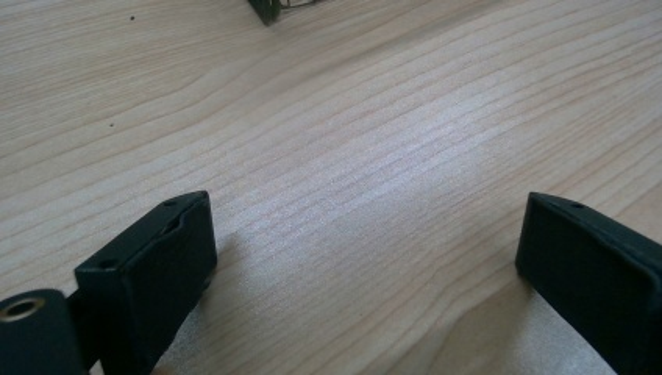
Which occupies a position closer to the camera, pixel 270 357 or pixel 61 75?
pixel 270 357

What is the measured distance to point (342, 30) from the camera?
14.4 centimetres

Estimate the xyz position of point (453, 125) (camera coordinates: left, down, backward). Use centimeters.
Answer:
(-4.4, -2.2, -12.1)

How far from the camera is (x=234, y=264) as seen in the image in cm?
9.8

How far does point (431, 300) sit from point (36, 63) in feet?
0.567

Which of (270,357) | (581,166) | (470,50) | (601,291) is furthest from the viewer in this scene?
(470,50)

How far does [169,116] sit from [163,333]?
84 mm

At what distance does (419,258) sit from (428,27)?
0.102 metres

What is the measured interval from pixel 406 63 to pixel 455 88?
22mm

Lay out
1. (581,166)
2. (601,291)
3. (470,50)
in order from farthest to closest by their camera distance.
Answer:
1. (470,50)
2. (581,166)
3. (601,291)

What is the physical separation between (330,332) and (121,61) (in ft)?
0.432

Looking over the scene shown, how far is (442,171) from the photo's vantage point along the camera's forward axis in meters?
0.113

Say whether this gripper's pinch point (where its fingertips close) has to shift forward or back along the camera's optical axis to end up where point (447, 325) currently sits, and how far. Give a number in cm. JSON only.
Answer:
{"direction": "back", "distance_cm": 2.3}

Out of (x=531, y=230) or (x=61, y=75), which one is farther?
(x=61, y=75)

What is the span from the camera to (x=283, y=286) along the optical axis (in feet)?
0.313

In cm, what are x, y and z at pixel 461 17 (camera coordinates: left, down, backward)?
(-5.7, -7.5, -14.8)

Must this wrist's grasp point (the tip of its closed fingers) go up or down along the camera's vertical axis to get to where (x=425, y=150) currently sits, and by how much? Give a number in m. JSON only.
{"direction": "up", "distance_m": 0.020}

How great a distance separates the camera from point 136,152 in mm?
116

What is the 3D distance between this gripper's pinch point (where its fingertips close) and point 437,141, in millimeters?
37

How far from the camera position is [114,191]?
0.109 meters

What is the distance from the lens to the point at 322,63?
0.445 ft

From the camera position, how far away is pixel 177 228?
0.228 feet

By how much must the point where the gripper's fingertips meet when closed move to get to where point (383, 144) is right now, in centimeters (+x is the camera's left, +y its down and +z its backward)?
(-0.8, -2.2, -0.4)

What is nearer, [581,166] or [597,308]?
[597,308]

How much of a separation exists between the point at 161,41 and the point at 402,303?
139mm

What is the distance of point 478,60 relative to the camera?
0.137m

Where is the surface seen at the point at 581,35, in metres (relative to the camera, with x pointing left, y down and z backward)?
(-0.107, -0.065, -0.143)
